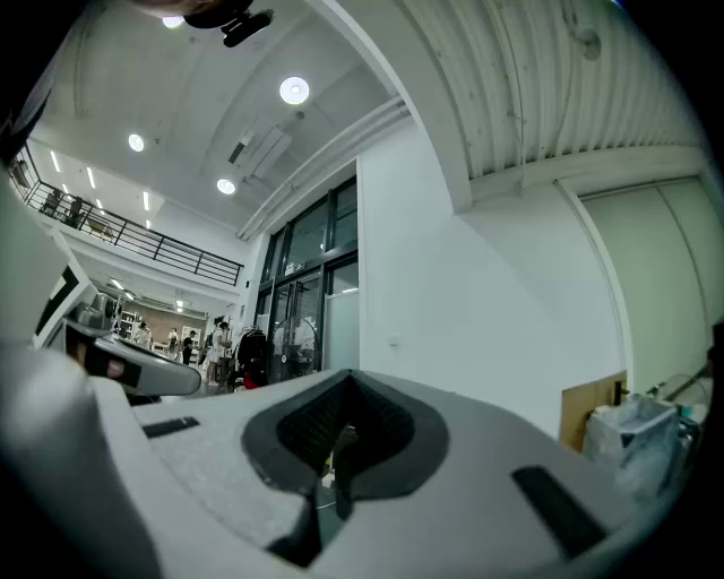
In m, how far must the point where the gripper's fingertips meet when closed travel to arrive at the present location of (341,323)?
2.427

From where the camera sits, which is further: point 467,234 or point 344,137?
point 344,137

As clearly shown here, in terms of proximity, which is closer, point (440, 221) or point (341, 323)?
point (440, 221)

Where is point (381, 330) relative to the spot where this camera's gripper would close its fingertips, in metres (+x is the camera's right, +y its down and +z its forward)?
(0.275, 0.374, 1.548)

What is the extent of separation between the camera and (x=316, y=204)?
3993 mm

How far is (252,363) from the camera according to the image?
9.721ft

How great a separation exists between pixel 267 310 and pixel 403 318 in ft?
12.203

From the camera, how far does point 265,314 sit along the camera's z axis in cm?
406.6

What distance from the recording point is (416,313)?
4.881 feet

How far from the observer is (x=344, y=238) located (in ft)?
10.014

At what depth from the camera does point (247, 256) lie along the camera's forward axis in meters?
5.381

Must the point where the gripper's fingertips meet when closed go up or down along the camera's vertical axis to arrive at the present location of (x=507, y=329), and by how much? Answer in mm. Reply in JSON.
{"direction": "down", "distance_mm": 258}

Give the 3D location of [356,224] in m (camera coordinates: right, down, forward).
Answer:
(0.038, -1.139, 2.951)

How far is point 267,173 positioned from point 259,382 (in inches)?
197.14

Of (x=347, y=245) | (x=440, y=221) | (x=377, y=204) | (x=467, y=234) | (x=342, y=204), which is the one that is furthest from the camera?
(x=342, y=204)

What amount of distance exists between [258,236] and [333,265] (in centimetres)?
388.4

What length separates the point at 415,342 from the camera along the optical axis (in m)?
1.420

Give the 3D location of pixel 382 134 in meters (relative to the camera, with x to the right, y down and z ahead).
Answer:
(0.528, -2.887, 2.537)

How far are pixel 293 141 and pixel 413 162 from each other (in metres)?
2.901

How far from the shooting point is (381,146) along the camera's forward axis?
255.0cm

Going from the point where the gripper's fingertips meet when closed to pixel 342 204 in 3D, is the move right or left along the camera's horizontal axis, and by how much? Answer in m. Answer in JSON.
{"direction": "left", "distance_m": 0.262}

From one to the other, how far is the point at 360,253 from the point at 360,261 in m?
0.114

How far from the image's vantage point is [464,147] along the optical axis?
1082 millimetres

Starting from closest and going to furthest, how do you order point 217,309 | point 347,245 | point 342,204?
point 347,245
point 342,204
point 217,309

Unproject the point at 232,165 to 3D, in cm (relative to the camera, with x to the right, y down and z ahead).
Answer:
(-317.0, -317.7, 329.3)

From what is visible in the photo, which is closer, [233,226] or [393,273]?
[393,273]

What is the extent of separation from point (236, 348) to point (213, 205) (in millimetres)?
4695
